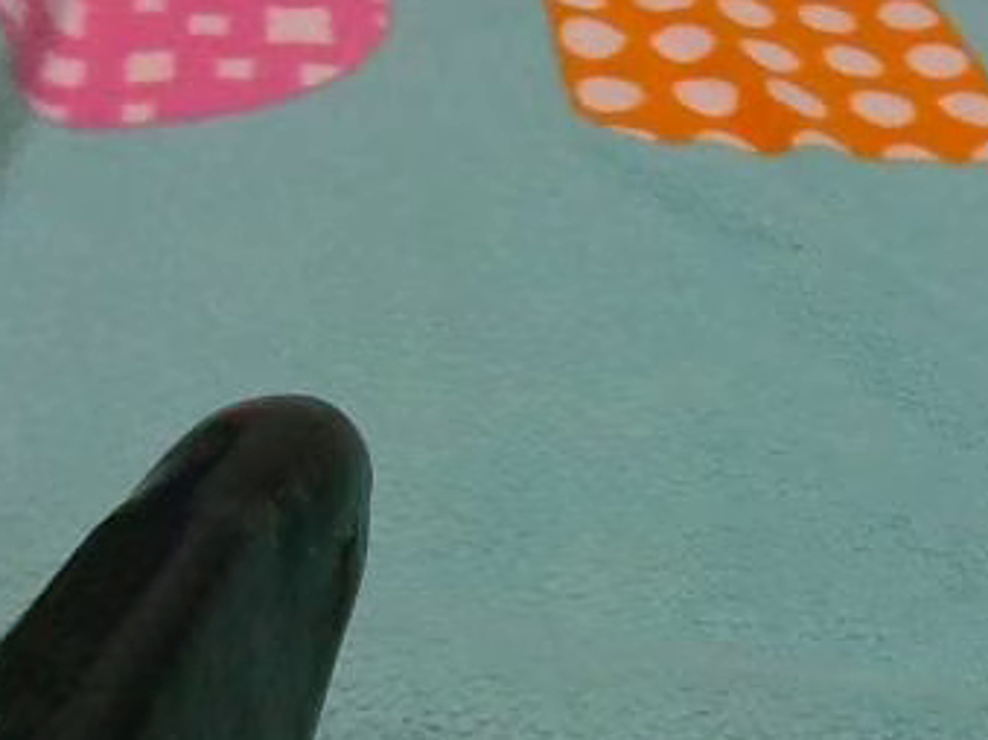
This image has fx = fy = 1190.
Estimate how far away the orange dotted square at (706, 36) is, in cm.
38.1
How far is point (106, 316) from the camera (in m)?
0.24
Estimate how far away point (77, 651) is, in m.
0.06
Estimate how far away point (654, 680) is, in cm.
20.3
